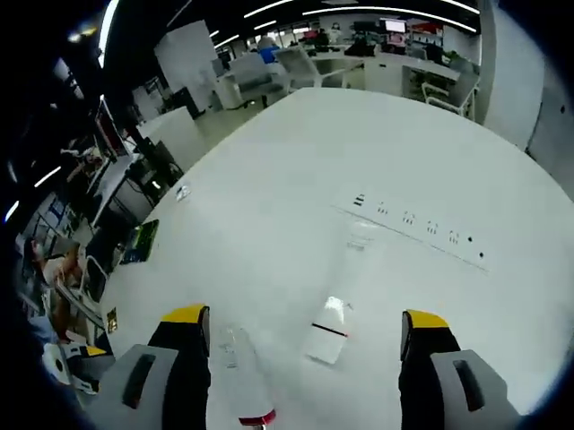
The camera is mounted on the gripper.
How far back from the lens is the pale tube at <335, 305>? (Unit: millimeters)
214 millimeters

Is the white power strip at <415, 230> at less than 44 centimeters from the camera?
yep

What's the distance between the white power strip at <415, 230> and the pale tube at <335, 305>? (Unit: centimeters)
15.9 centimeters

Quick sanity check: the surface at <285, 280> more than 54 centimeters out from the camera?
nope

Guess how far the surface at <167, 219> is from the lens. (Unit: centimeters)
37.5 centimeters

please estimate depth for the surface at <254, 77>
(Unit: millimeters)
1799 millimeters

